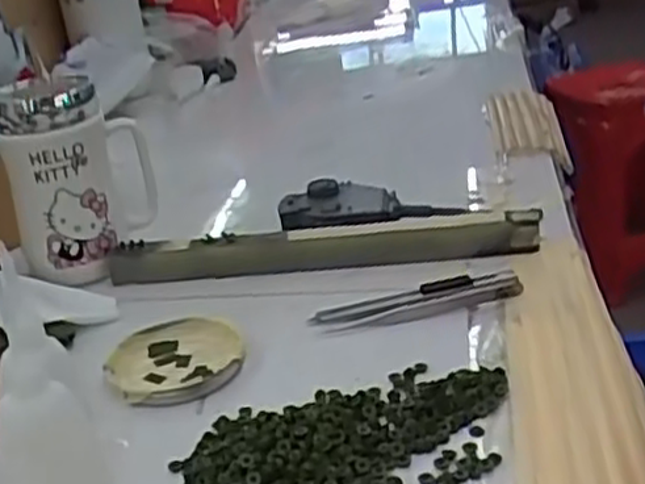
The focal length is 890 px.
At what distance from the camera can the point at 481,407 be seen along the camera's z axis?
44.4 centimetres

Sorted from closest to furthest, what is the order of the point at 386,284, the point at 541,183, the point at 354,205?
the point at 386,284 → the point at 354,205 → the point at 541,183

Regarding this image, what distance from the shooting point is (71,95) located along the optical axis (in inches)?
23.65

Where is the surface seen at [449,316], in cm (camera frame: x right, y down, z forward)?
(7.8, 4.5, 54.3)

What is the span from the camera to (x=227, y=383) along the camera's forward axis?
1.632ft

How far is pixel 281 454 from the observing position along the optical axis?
0.411m

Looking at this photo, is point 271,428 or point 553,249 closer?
point 271,428

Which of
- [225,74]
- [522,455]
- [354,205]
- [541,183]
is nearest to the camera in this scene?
[522,455]

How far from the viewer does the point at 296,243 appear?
0.613 metres

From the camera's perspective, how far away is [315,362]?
1.735 ft

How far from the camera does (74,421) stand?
15.85 inches

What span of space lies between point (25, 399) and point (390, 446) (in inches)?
6.64

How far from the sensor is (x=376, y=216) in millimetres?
633

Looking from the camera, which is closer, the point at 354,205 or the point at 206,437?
the point at 206,437

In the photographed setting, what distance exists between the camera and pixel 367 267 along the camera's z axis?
1.991 ft

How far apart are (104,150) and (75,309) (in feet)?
0.377

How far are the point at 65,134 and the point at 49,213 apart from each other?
0.059m

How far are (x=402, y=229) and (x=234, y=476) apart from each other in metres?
0.246

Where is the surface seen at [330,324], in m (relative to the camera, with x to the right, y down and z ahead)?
(0.005, 0.050, 0.542)

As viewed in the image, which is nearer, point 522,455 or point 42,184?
point 522,455

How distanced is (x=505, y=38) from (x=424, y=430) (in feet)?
2.838

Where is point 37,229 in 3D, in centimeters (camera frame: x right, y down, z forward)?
(-20.0, -0.9, 61.9)

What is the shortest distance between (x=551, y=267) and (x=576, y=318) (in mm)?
86
